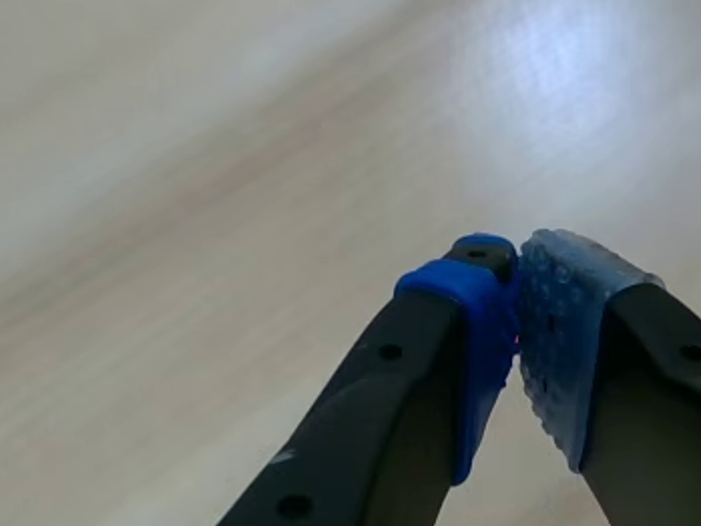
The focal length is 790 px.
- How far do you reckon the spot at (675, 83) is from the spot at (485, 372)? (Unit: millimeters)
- 151 millimeters
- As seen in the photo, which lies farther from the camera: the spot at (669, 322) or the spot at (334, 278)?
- the spot at (334, 278)
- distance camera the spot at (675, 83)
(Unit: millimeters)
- 224 millimeters
